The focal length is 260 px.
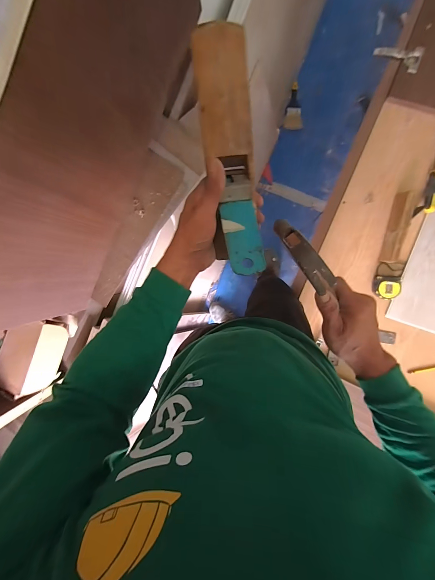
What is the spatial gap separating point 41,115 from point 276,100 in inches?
45.33

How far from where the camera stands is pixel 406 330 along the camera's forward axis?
782mm

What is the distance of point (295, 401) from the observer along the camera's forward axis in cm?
28.8

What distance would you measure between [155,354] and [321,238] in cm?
65.2

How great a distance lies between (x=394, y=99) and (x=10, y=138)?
3.037 feet

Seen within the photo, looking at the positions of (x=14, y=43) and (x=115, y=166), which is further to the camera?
(x=115, y=166)

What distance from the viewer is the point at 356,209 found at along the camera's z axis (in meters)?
0.764

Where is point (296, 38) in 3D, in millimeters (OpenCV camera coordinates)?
(357, -1139, 1185)

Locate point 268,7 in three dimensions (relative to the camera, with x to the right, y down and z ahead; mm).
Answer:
(176, -986, 912)

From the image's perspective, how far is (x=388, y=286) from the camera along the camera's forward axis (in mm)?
742

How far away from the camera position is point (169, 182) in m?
0.767

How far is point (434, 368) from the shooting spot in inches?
30.50

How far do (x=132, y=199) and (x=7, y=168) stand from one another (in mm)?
409

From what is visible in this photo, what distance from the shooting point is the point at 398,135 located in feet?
2.450

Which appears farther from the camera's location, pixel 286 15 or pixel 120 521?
pixel 286 15

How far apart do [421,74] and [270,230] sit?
0.765m

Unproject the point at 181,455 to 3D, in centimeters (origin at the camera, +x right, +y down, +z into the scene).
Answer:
(-2.9, 13.3, 21.1)

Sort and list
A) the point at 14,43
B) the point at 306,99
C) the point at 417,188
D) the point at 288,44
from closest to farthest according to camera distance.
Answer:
the point at 14,43
the point at 417,188
the point at 288,44
the point at 306,99

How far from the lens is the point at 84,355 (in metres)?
0.343

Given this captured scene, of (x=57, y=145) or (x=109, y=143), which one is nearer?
(x=57, y=145)

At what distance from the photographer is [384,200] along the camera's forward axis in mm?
758

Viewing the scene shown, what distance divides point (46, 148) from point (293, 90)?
1.386 m

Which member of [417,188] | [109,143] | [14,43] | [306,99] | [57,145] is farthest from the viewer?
[306,99]
